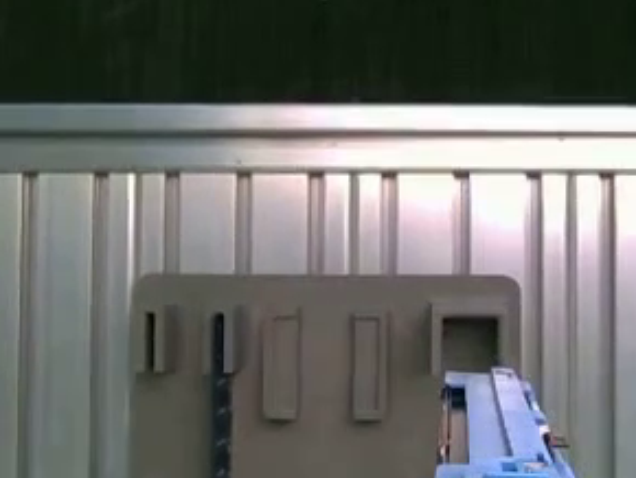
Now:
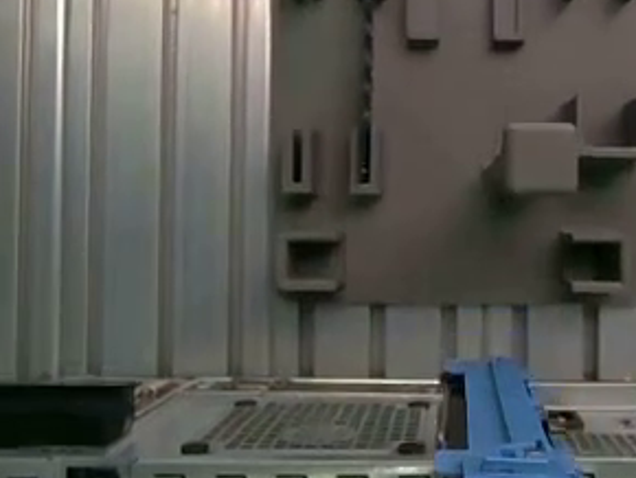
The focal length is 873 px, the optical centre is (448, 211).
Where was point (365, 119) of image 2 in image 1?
out of view
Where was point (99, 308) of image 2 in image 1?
out of view
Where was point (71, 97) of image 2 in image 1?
out of view
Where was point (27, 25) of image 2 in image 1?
out of view
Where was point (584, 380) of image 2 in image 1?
out of view
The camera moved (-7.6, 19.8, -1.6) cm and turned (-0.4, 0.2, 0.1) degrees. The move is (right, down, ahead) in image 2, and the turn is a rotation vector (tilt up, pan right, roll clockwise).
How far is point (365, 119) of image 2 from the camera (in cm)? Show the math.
In image 1: out of view, so can't triangulate
Depth ≈ 46.2 cm
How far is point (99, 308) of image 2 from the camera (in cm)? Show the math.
In image 1: out of view, so can't triangulate
Depth ≈ 48.0 cm
